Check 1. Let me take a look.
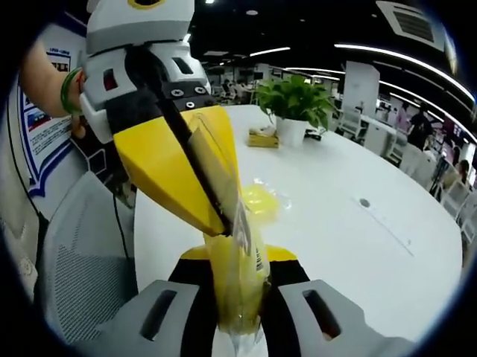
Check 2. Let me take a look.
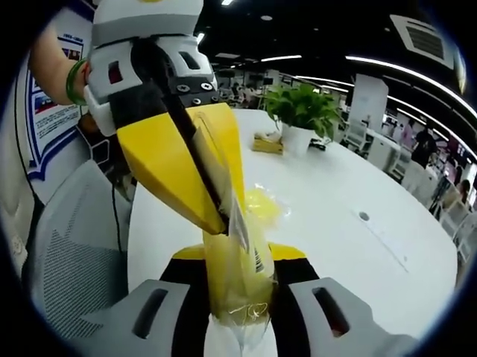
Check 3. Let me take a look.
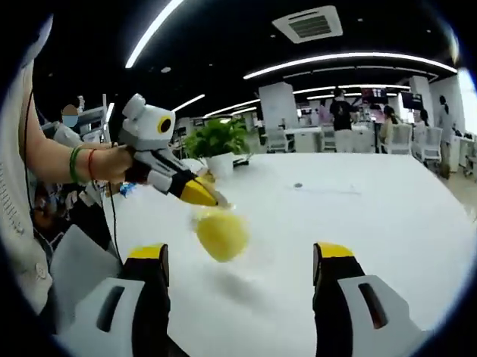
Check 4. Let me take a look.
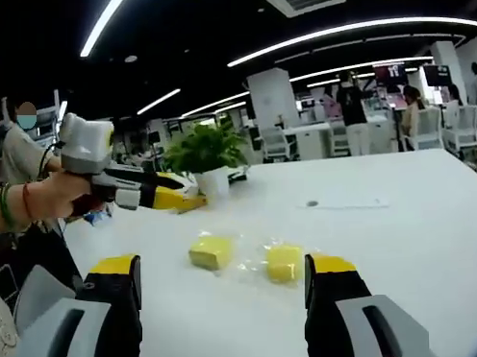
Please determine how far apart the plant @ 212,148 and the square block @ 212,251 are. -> approximately 0.499 meters
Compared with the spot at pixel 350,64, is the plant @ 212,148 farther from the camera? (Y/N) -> N
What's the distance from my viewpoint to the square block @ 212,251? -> approximately 0.421 meters
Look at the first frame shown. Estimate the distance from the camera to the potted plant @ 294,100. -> approximately 0.539 meters
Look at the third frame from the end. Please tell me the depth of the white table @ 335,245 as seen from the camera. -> approximately 0.281 meters
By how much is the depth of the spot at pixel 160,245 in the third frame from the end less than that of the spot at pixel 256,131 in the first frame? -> 0.395 meters
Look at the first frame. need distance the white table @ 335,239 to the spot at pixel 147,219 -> approximately 0.435 meters
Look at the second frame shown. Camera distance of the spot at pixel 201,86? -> approximately 0.072 meters
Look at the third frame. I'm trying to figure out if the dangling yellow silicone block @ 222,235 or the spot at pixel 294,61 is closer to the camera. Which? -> the dangling yellow silicone block @ 222,235
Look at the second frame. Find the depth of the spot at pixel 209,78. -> approximately 0.077 meters
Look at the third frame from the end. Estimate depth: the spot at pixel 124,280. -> approximately 0.188 meters
